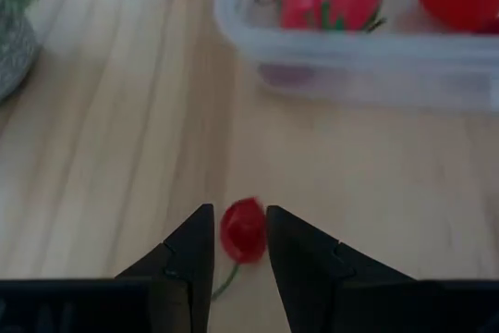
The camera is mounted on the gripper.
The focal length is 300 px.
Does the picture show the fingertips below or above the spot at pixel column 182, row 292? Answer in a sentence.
The fingertips appear above the spot at pixel column 182, row 292 in the picture.

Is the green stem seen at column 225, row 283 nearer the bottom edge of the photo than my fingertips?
Yes.

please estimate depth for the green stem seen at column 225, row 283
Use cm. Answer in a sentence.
Its depth is about 13.0 cm.

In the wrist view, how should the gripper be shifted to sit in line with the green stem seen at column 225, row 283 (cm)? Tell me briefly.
0.5 cm left and 3.6 cm down.

